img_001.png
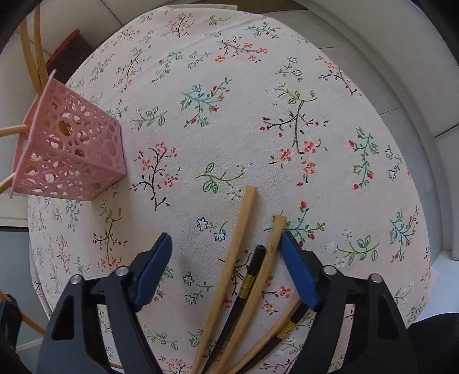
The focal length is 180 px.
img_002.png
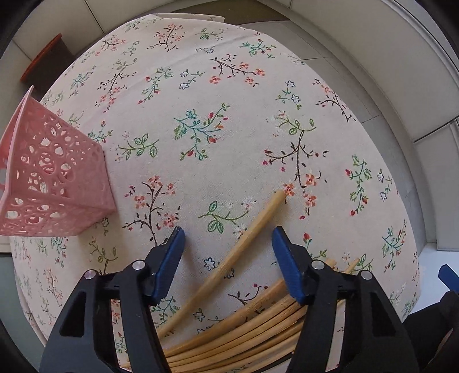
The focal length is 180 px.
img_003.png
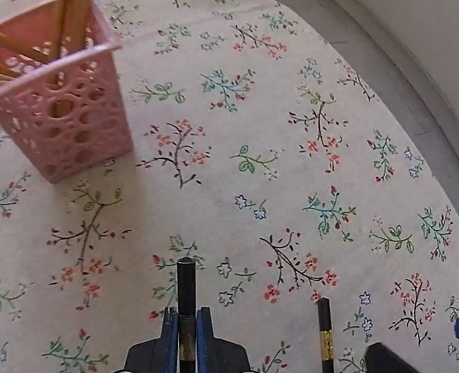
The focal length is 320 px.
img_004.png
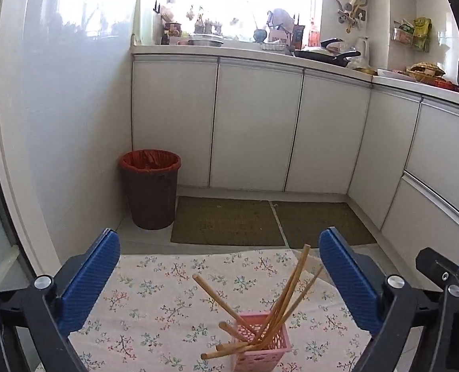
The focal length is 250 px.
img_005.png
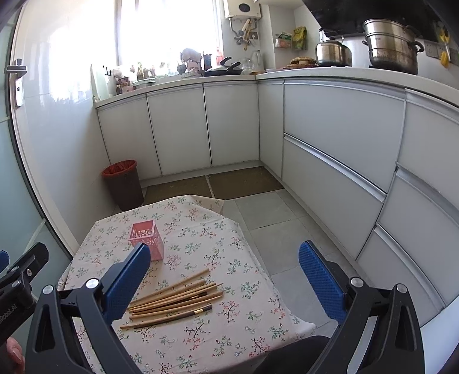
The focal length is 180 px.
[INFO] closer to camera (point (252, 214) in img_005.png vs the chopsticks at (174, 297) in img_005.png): The chopsticks at (174, 297) in img_005.png.
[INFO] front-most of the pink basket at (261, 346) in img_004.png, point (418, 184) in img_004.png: The pink basket at (261, 346) in img_004.png.
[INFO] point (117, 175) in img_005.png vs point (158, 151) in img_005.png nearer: Point (117, 175) in img_005.png.
